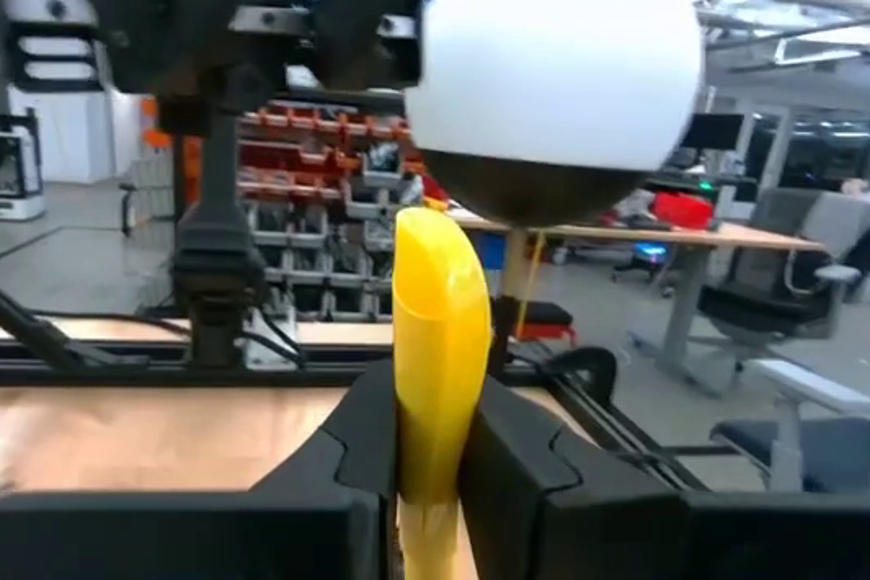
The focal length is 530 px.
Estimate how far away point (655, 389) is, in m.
2.469
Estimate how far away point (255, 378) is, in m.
0.536
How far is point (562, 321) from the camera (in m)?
2.368
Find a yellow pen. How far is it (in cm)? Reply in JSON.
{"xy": [439, 371], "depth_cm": 7.9}
